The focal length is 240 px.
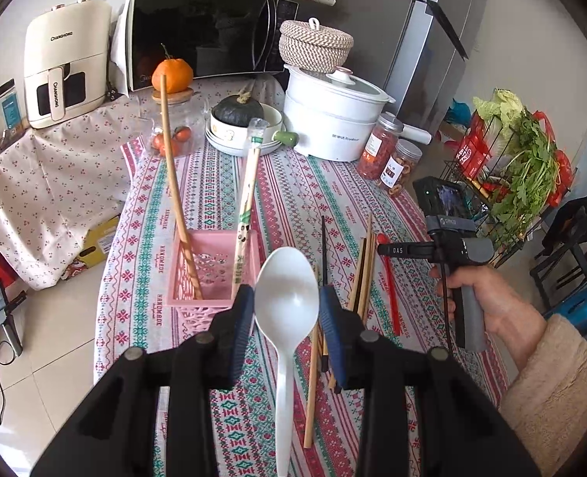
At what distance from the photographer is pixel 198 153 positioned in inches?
17.14

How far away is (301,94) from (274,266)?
40.8 cm

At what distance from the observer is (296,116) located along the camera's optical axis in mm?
452

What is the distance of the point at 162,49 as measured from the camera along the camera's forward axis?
0.33m

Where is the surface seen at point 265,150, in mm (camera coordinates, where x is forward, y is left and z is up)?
(450, 56, 175)

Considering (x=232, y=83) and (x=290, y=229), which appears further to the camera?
(x=232, y=83)

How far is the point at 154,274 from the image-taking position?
0.26 m

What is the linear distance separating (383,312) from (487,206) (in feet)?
1.27

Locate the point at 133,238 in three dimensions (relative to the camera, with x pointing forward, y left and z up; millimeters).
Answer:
(283, 226, -2)

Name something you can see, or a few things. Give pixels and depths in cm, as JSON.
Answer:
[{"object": "pink basket", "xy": [214, 268], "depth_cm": 24.7}, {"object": "white spoon", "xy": [286, 299], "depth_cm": 13.4}, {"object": "white pot", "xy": [335, 116], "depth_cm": 41.5}, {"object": "worktop", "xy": [296, 190], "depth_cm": 42.8}, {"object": "microwave", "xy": [207, 34], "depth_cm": 36.9}]

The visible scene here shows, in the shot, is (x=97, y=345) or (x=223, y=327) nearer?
(x=223, y=327)

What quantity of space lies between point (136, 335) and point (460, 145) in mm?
733

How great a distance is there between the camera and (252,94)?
624 mm

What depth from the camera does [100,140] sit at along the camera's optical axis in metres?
0.39

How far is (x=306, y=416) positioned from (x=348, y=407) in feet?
0.16

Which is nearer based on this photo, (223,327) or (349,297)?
(223,327)

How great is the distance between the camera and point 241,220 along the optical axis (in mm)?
205

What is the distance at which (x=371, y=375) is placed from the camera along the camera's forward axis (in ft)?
0.21
